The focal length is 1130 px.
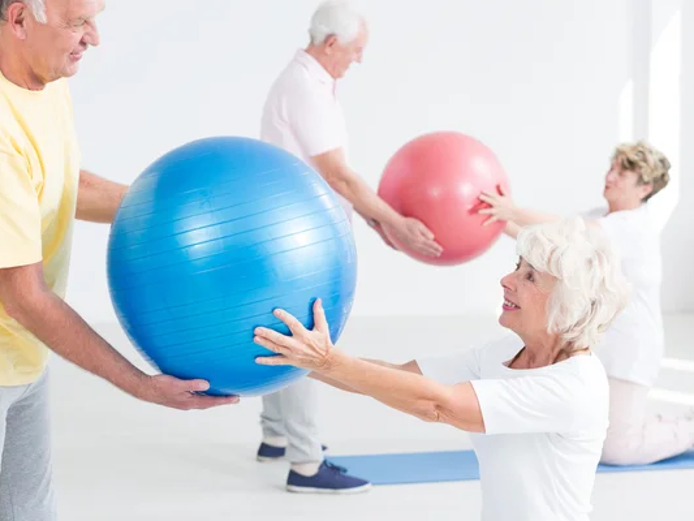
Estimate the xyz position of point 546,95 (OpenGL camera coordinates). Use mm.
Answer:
(1248, 1032, -7056)

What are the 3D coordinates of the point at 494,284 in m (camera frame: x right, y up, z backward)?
(0.92, -0.15, -7.07)

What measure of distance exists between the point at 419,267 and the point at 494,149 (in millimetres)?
873

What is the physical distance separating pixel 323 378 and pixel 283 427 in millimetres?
1743

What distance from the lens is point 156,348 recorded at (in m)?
2.00

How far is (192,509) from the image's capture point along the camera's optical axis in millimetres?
3502

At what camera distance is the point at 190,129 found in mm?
6809

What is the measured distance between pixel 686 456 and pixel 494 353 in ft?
6.22

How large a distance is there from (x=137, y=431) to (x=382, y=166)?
2972mm

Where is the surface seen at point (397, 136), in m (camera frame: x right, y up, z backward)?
(0.31, 0.76, -6.93)

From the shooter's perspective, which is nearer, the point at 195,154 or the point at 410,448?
the point at 195,154

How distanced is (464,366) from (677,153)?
5.15 meters

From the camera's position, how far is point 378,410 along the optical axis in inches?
183

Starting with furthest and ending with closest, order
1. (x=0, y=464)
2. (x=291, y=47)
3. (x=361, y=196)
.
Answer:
(x=291, y=47) > (x=361, y=196) > (x=0, y=464)

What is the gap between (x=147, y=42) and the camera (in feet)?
22.2

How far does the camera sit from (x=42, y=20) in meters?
1.90

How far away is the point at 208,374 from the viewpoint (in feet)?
6.53

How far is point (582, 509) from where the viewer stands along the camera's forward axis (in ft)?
7.05

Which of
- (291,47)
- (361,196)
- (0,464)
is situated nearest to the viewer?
(0,464)

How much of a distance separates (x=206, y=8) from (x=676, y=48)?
9.52ft

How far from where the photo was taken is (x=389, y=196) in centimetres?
384

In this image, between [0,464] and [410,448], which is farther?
[410,448]
